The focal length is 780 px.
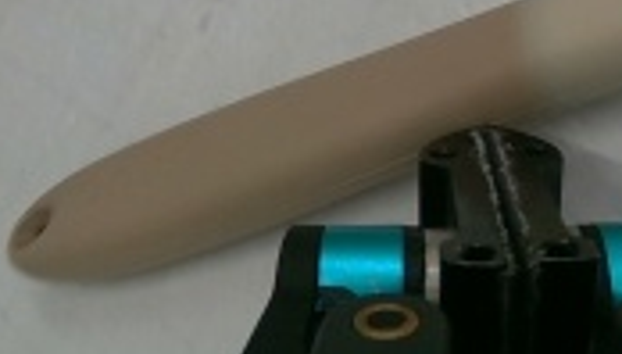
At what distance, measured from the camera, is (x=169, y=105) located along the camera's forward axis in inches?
6.73

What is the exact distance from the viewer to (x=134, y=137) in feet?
0.574

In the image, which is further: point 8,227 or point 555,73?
point 8,227

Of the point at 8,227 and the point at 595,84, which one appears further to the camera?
the point at 8,227

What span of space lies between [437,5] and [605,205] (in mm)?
49

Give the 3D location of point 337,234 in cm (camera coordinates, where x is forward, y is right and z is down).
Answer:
(8.3, 0.3, 0.6)

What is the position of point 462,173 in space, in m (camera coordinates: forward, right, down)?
(0.085, 0.017, 0.000)

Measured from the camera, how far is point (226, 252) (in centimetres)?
14.3

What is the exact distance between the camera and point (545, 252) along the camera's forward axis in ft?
0.232

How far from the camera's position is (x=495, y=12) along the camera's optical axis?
94 millimetres

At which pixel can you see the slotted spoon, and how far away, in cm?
(577, 76), 8.9 cm

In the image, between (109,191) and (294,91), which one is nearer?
(294,91)

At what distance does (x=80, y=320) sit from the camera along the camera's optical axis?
0.166 meters

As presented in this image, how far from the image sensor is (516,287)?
73 mm

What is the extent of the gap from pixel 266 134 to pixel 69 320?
7.8cm

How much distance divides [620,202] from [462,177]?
28mm

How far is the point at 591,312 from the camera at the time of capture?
0.229ft
